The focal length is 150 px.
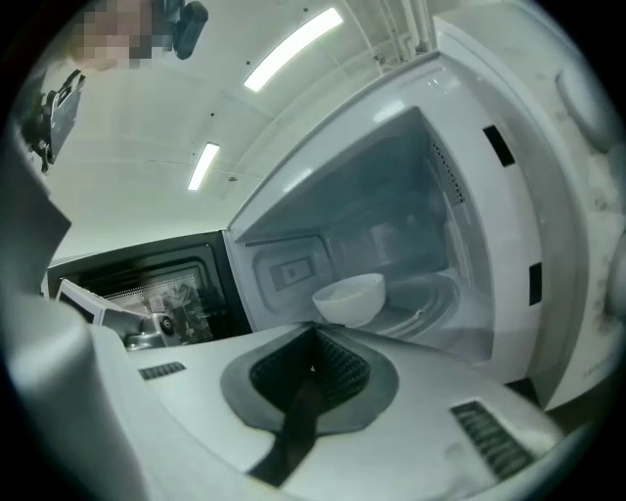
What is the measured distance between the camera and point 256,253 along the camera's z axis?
25.7cm

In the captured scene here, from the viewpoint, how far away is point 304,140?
0.357 ft

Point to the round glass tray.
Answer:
(434,298)

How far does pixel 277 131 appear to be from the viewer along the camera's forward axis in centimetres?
244.9

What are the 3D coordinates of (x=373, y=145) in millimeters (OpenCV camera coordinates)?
(43, -77, 92)

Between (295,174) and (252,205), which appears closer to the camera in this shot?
(295,174)

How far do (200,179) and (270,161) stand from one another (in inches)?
68.40

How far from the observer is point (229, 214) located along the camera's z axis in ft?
12.552

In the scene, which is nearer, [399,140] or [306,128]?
[399,140]

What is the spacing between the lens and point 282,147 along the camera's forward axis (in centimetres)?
291.0

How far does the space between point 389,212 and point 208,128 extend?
10.785ft

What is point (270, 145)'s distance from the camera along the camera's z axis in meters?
2.745

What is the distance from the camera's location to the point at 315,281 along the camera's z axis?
0.388 meters

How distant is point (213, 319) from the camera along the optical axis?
195mm

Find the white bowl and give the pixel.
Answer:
(349, 296)

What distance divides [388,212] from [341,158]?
25.8cm

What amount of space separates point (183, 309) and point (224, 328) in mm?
71

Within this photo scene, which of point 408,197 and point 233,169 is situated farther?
point 233,169

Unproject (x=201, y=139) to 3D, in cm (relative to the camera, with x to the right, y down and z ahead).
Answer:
(-211.8, -205.0, 195.9)
